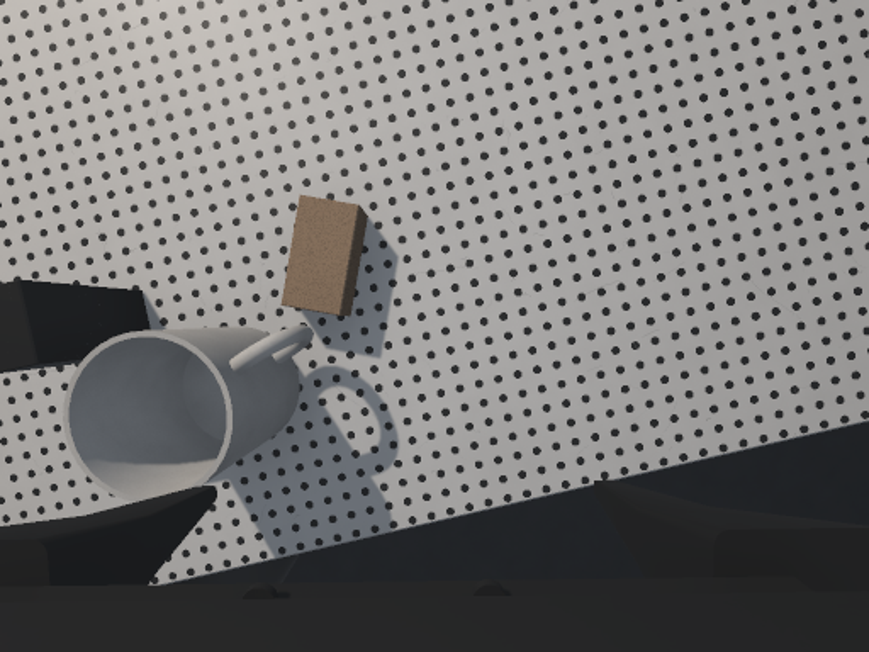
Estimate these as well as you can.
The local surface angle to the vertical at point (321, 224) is 90 deg.
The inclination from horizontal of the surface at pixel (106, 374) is 90 deg.
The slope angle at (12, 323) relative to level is 0 deg.
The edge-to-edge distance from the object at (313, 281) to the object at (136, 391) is 0.012 meters.
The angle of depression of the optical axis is 88 deg.
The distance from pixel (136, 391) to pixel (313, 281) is 0.126 meters.
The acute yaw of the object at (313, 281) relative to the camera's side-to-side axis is 80 deg.
